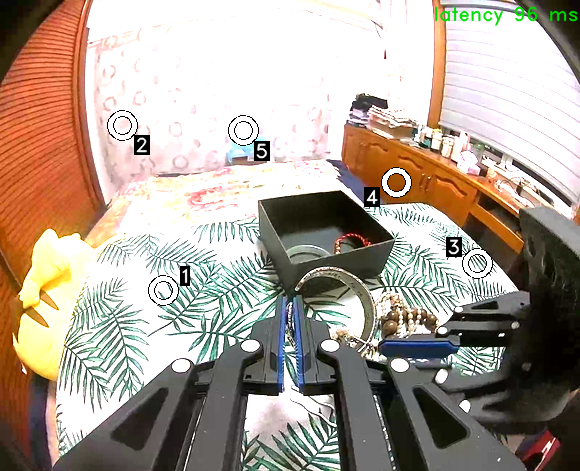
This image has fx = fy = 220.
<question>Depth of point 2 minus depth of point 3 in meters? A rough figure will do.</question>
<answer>about 1.1 m</answer>
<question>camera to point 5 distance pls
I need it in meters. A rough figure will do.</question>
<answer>about 1.8 m</answer>
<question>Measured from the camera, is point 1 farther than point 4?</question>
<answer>no</answer>
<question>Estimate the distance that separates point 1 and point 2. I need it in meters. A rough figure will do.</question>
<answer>about 2.1 m</answer>
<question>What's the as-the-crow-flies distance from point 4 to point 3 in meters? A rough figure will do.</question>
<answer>about 1.4 m</answer>
